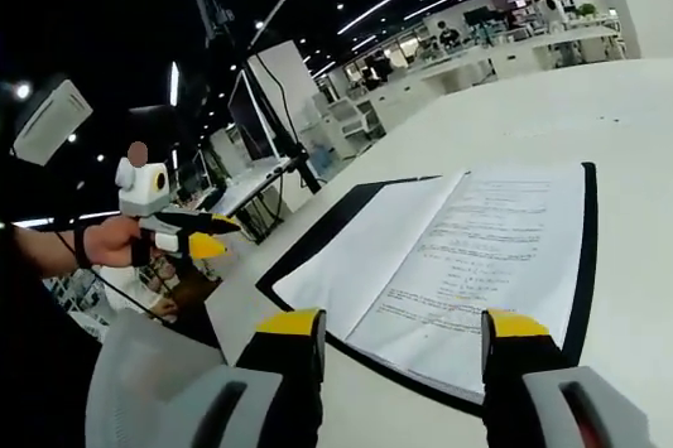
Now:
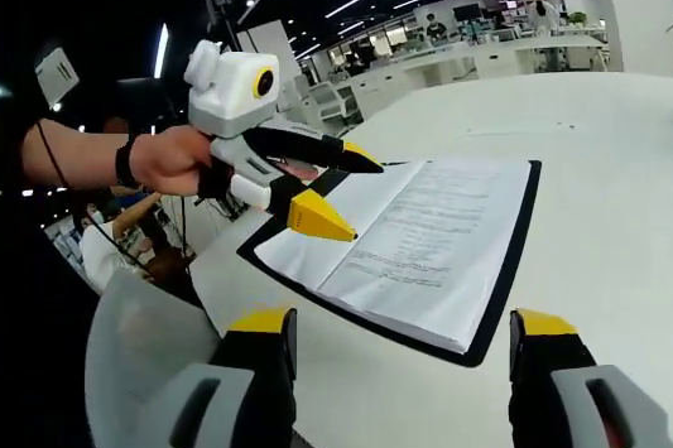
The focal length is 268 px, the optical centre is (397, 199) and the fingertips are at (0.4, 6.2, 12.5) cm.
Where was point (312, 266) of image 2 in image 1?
[339, 310]
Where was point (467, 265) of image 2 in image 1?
[534, 303]
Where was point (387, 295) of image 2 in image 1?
[434, 349]
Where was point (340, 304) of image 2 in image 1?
[376, 359]
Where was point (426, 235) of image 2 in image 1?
[476, 265]
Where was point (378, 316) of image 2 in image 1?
[425, 377]
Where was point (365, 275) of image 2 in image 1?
[405, 322]
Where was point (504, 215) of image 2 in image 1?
[567, 232]
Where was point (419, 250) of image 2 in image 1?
[470, 286]
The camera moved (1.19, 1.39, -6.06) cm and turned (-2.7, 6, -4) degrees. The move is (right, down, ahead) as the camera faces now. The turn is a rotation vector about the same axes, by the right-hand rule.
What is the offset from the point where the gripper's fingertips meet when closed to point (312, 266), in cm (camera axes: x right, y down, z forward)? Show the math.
Match in image 1: (339, 310)
Lens distortion: too large to triangulate
Depth ≈ 33.0 cm
Right of the camera ≈ -11.2 cm
Down from the camera ≈ 8.8 cm
Offset = (right, down, depth) - fingertips = (-11.2, 8.8, 33.0) - (0.4, 6.2, 12.5) = (-11.6, 2.6, 20.5) cm
Between the fingers? no
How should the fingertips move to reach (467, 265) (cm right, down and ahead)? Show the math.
Match in image 1: (534, 303)
Lens distortion: too large to triangulate
Depth ≈ 25.0 cm
Right of the camera ≈ 6.8 cm
Down from the camera ≈ 6.5 cm
Offset = (right, down, depth) - fingertips = (6.8, 6.5, 25.0) - (0.4, 6.2, 12.5) = (6.4, 0.3, 12.5) cm
Between the fingers? no
